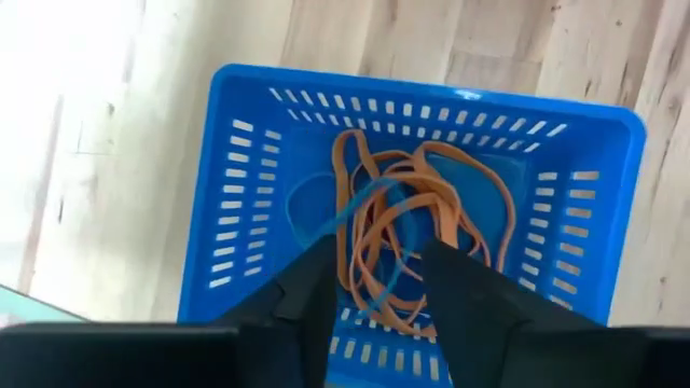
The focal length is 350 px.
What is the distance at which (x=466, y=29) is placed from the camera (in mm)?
172

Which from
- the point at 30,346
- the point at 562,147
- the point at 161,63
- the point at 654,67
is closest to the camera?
the point at 30,346

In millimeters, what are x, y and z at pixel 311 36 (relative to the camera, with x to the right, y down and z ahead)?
(-19, -86, 186)

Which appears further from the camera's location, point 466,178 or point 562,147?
point 466,178

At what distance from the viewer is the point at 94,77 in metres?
0.209

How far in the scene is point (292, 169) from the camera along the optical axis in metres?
0.183

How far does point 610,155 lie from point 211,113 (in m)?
0.144

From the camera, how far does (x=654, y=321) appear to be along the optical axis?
16.1 cm

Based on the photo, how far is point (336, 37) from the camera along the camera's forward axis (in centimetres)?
18.3

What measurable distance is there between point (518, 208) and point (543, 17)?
9.2cm

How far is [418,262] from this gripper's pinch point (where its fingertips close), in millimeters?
67

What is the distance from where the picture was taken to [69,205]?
21.5 centimetres

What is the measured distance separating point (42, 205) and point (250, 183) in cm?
15.8

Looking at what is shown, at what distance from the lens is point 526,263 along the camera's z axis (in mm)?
158

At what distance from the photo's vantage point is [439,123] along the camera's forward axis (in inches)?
5.72

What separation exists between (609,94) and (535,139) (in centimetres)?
5.5

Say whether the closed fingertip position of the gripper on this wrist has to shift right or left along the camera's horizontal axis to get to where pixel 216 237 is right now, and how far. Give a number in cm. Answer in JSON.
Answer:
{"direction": "left", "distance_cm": 6.6}

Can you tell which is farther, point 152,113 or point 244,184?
point 152,113

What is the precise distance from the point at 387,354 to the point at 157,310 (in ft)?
0.470

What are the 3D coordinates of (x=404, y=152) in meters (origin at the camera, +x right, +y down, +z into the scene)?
(0.028, -0.022, 0.171)

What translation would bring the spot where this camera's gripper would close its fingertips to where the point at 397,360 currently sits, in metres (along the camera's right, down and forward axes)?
(0.010, 0.048, 0.032)

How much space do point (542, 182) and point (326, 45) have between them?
0.127m

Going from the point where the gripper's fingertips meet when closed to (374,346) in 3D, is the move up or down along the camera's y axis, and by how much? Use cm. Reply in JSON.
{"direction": "down", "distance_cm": 4.5}

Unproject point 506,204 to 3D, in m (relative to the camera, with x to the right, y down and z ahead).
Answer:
(0.075, 0.003, 0.165)

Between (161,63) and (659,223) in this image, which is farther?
(161,63)

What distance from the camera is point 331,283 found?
88 millimetres

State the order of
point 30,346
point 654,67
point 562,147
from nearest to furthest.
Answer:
point 30,346 → point 562,147 → point 654,67
